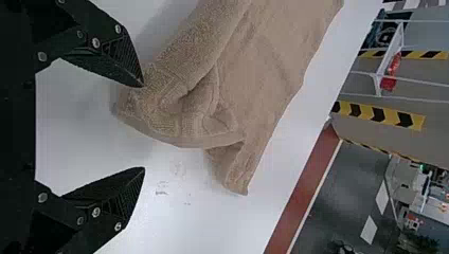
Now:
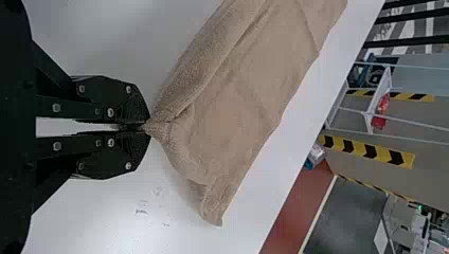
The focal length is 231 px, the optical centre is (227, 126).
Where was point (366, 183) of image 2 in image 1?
[373, 147]
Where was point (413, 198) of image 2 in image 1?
[419, 159]
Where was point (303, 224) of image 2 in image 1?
[309, 188]
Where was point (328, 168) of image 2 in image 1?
[334, 133]
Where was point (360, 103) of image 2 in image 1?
[369, 64]
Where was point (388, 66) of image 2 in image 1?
[401, 22]
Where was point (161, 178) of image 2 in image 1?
[179, 156]
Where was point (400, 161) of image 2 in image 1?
[409, 123]
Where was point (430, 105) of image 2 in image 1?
[442, 63]
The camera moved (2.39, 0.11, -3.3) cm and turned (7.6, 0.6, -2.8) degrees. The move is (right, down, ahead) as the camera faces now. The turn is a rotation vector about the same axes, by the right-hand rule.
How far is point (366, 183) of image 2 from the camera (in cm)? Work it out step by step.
Same point in image 1: (373, 147)
Lens distortion: small
Corrected for the turn = (373, 147) rotated by (-7.6, -0.6, 2.8) degrees = (371, 185)
Parallax in x = 371 − 366 = 5 px, too small to triangulate
Depth ≈ 248.8 cm
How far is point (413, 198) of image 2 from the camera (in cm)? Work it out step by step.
Same point in image 1: (419, 159)
Lens distortion: small
Corrected for the turn = (419, 159) rotated by (-7.6, -0.6, 2.8) degrees = (418, 200)
Parallax in x = 418 − 413 = 5 px, too small to triangulate
Depth ≈ 218.8 cm
